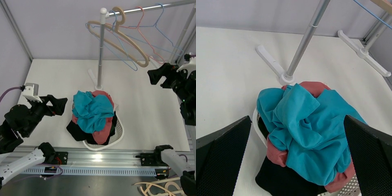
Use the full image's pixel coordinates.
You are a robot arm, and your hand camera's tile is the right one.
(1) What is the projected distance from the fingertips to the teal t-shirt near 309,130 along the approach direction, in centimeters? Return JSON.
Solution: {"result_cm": 8.4}
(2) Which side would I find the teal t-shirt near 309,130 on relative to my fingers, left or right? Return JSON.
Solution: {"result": "right"}
